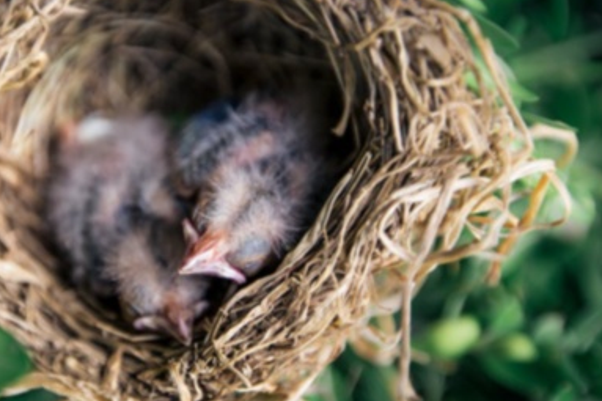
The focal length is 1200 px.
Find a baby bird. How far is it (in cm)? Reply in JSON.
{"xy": [124, 222], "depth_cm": 24.6}
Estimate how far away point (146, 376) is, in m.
0.215
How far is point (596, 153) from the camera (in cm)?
22.6
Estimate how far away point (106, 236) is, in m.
0.241
